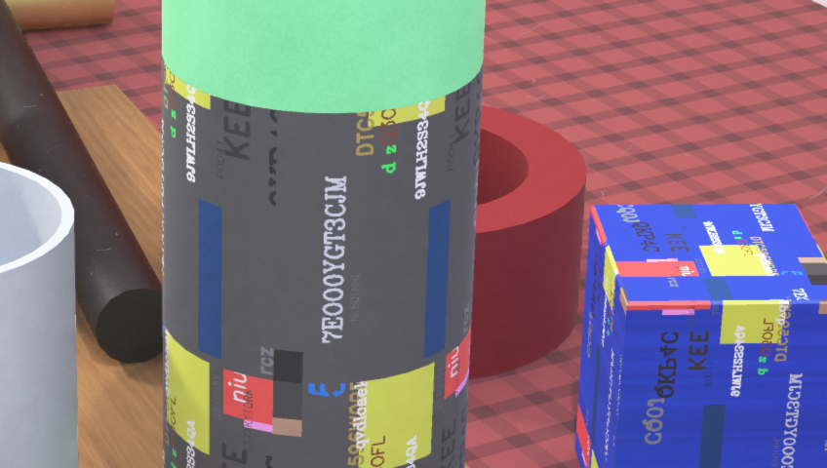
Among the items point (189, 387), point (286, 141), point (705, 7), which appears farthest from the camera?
point (705, 7)

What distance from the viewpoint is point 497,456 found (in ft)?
2.649

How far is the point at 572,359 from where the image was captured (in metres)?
0.865

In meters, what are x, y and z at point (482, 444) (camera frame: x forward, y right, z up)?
(0.814, 0.020, -0.060)

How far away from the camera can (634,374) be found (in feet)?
2.403

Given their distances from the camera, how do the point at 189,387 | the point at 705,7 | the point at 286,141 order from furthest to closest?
the point at 705,7
the point at 189,387
the point at 286,141

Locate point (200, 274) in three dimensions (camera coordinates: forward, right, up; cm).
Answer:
(66.8, -5.0, -1.0)

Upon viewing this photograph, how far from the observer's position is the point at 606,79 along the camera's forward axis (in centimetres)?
108.2

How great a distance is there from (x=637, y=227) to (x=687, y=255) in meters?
0.021

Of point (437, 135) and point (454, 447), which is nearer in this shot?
point (437, 135)

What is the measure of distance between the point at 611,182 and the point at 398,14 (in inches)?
14.42

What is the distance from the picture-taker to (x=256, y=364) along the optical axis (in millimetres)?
667

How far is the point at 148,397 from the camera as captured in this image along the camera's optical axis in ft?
2.732

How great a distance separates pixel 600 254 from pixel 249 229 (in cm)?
14.2

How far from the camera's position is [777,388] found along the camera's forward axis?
73.8 centimetres

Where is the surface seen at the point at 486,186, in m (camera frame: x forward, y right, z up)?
(0.910, 0.023, 0.015)

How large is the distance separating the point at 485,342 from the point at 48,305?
0.186 m

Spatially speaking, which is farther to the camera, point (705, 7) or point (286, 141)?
point (705, 7)

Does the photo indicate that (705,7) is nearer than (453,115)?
No

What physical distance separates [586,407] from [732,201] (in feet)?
0.682

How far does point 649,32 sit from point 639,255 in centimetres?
39.2

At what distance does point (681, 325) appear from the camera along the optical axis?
0.728 metres

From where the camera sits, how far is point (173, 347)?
687mm
